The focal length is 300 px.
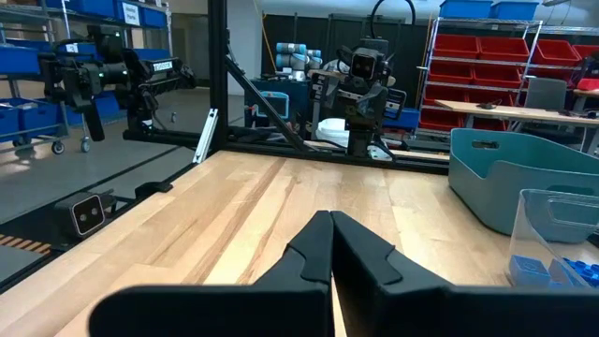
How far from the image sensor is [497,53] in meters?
3.560

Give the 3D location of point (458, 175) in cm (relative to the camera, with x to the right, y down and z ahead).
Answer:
(30.9, 1.0, 59.4)

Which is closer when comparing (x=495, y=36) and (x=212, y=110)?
(x=212, y=110)

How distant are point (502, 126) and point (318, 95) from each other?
3435 millimetres

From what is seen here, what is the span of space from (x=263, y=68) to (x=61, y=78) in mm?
4630

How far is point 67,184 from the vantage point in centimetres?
236.0

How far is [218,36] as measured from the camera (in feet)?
2.298

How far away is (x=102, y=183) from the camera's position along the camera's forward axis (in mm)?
2400

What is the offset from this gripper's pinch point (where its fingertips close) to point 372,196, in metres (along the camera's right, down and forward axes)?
(0.128, 0.031, 0.474)

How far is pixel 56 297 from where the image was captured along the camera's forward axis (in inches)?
11.89

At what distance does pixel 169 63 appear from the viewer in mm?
849

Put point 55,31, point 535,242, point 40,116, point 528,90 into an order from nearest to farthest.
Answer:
point 535,242 → point 40,116 → point 55,31 → point 528,90

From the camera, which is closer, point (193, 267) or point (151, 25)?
point (193, 267)

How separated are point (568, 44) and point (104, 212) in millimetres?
5010

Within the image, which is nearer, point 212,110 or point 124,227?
point 124,227

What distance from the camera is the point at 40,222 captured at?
1.840m

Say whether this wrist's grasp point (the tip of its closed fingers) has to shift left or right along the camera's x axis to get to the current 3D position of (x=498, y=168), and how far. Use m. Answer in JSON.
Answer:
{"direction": "right", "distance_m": 0.283}

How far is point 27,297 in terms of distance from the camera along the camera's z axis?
0.300 m

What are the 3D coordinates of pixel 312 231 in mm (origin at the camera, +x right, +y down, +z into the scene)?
(3, 18, 87)

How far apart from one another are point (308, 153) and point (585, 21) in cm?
480.9

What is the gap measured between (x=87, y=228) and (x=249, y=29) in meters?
5.145

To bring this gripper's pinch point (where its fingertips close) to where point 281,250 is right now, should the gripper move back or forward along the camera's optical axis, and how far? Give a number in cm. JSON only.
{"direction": "forward", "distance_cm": 29.2}

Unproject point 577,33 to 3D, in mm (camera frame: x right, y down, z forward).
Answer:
(3386, -1676, 3688)

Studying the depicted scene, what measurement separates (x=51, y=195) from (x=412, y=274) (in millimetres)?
2801

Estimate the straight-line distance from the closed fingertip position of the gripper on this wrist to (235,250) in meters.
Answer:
0.311

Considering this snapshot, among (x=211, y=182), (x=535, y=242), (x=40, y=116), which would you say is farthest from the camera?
(x=40, y=116)

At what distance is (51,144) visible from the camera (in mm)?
3028
